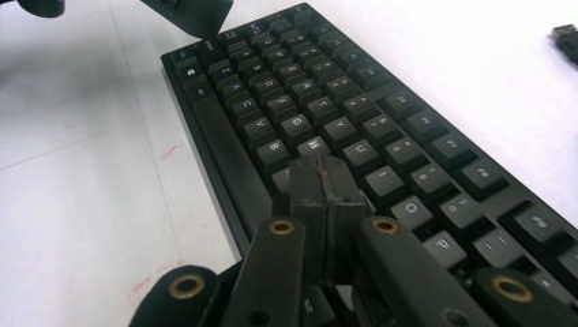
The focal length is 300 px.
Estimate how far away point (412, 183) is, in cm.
13.8
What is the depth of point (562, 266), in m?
0.11
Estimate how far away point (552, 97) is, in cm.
19.1
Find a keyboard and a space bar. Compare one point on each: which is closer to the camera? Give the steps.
Keyboard: at (285, 96), depth ≈ 17.8 cm
Space bar: at (241, 180), depth ≈ 14.8 cm
Depths: 14.8 < 17.8
Closer to the camera: space bar
